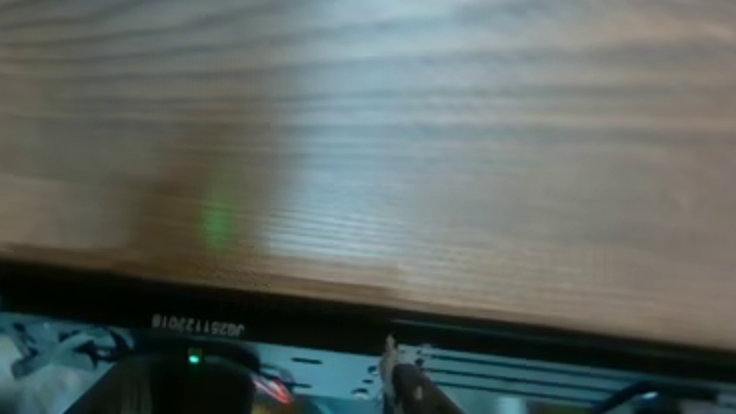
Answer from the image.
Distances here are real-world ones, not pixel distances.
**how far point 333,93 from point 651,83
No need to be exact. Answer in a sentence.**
The 3D distance between point 333,93 and point 651,83 comes to 9 cm.

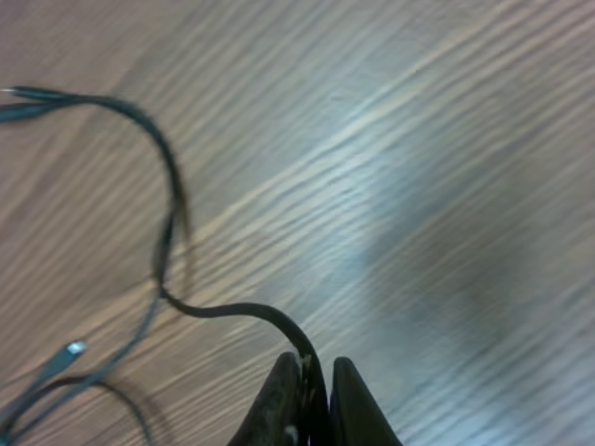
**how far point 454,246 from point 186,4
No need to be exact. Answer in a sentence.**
The 3D distance between point 454,246 and point 186,4 comes to 23 cm.

